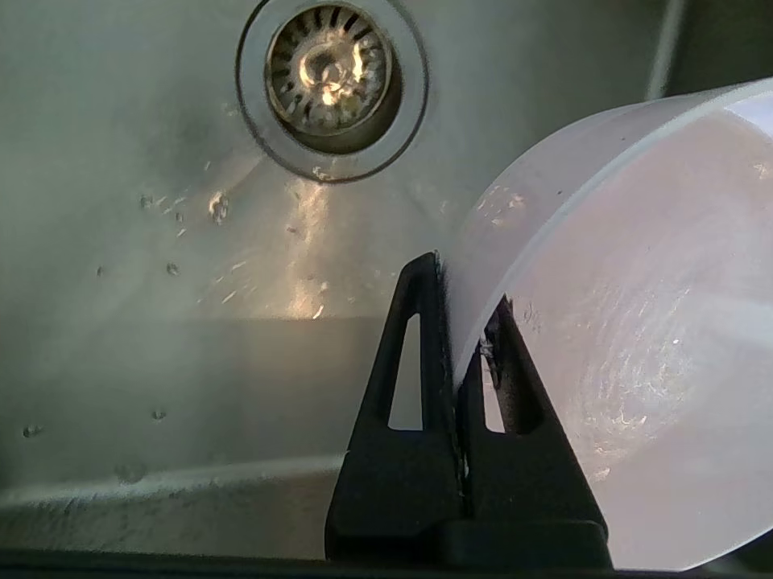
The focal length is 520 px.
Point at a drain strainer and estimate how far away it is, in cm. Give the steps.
Pixel: (332, 69)
Edges: (238, 90), (426, 90)
Size in the image = 426 - 238 = 188 px
Physical size: about 11.7 cm
Distance = focal length * physical size / size in the image = 520 * 11.7 / 188 = 32.4 cm
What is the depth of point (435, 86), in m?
0.335
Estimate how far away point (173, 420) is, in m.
0.347
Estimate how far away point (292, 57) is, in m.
0.303
